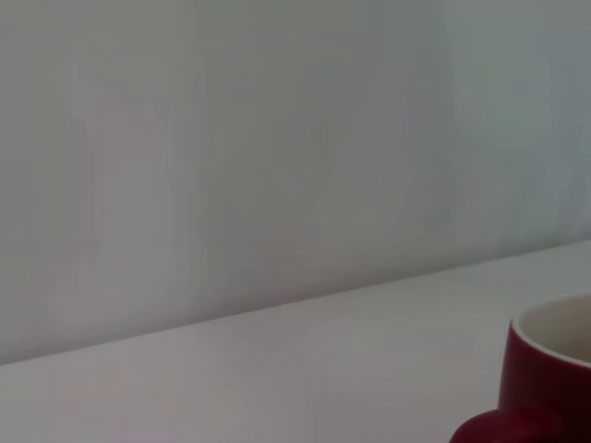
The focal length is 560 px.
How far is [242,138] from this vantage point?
1.655 feet

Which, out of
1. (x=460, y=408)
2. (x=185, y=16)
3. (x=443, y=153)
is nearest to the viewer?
(x=460, y=408)

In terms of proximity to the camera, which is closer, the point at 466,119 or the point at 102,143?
the point at 102,143

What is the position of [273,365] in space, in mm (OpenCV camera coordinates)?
(-12, 107, 424)

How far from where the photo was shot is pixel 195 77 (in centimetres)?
47.2

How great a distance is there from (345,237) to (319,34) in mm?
195

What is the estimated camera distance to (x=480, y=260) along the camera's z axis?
0.629 metres

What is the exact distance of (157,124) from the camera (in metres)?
0.466

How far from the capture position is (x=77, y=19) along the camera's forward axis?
438 millimetres

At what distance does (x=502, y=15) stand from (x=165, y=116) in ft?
1.171

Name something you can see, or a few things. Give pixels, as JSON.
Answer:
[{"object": "red cup", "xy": [545, 378]}]

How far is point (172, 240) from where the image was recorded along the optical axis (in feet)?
1.639

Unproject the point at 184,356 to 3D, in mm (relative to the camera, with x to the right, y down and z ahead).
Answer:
(-85, 108, 458)

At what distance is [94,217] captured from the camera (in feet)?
1.534

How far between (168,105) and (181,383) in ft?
0.729

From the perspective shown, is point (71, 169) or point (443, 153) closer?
point (71, 169)

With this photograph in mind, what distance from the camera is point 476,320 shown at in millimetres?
469

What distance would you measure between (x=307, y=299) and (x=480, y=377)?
0.217 metres
